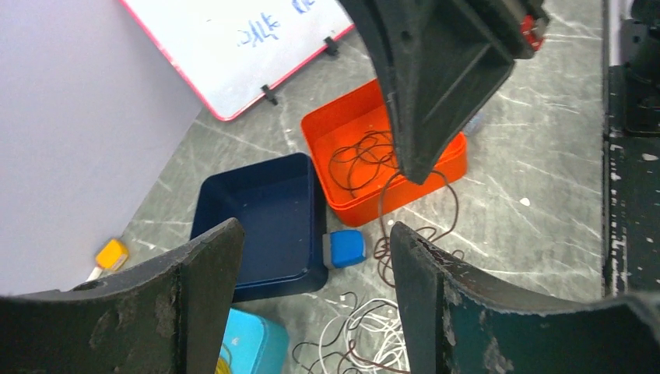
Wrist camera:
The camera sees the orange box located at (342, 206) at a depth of 16 inches.
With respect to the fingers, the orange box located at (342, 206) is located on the right.
